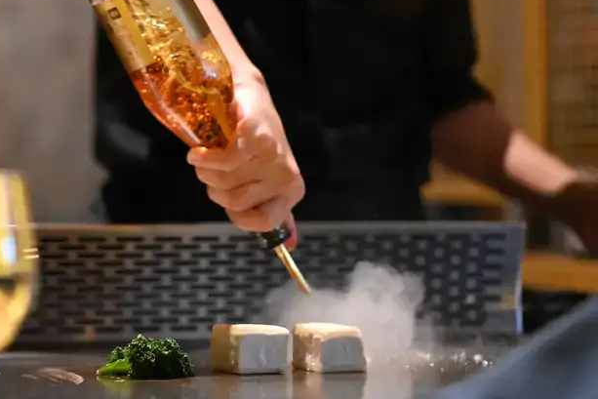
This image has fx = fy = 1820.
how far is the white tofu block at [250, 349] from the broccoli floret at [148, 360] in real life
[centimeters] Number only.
9.2

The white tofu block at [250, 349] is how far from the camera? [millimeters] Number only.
1526

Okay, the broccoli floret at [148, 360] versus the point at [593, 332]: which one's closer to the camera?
point at [593, 332]

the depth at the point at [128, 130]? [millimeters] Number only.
2199

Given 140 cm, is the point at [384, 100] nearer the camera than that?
Nope

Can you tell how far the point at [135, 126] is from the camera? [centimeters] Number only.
219.1

